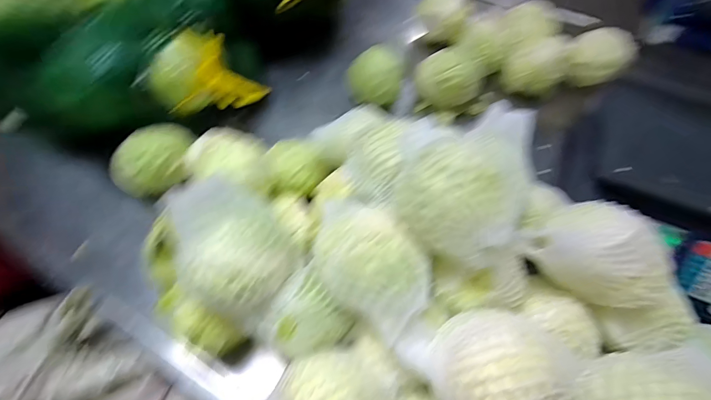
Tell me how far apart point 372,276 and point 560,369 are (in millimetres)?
195

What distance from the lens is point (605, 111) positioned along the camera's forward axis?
71.9 centimetres

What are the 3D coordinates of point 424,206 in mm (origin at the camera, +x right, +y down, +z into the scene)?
(72, 7, 351)

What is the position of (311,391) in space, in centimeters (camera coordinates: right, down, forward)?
(-4.5, 19.3, 33.8)

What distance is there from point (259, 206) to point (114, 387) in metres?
0.328

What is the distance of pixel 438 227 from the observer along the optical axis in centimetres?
34.7

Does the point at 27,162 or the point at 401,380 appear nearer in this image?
the point at 401,380

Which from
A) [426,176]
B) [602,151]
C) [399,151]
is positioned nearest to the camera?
[426,176]

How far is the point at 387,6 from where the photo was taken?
102.2 cm

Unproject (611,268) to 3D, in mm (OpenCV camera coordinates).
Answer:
(281, 75, 368)

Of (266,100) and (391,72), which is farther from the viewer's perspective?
(266,100)

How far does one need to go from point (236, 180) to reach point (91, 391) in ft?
1.101

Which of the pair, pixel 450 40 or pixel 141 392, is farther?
pixel 450 40

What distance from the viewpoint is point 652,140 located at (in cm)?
65.7

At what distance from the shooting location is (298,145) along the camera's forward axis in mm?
535

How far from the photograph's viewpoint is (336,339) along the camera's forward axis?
0.402 metres

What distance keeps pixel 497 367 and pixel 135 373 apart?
45.3 centimetres

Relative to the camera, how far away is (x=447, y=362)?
0.323m

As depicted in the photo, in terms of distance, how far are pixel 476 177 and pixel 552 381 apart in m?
0.196

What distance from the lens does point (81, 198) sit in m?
0.590

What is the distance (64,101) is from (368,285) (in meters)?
0.521

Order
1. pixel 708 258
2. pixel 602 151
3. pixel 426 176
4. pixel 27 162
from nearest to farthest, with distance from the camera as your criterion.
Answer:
pixel 426 176 < pixel 708 258 < pixel 27 162 < pixel 602 151

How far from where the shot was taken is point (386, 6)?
1.034 m
